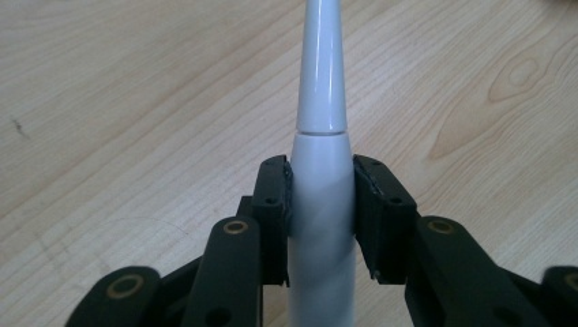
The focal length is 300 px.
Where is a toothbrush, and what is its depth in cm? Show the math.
Pixel: (322, 243)
Edge pixels: (291, 163), (352, 163)
Size in the image = 352 − 291 = 61 px
Actual size ≈ 2.0 cm
Distance = focal length × actual size ÷ size in the image = 300 × 2.0 ÷ 61 = 9.8 cm
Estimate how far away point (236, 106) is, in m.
0.18
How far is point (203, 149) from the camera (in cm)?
17.6
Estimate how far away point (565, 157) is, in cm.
17.9
